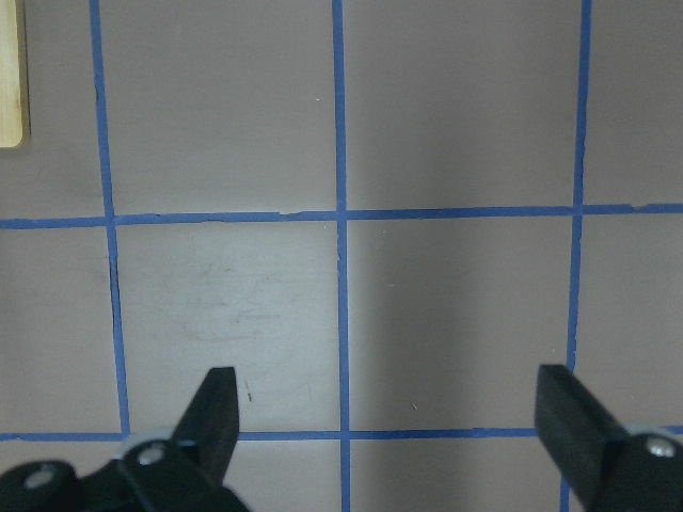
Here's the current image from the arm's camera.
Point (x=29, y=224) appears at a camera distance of 50.4 centimetres.
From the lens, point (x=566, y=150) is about 50.2 centimetres away.
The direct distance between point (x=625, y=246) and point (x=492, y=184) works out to 15.5 centimetres.
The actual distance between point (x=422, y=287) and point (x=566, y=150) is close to 20.1 centimetres.
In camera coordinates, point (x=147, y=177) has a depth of 50.0 centimetres.
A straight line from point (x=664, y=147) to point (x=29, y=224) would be 65.4 centimetres long.
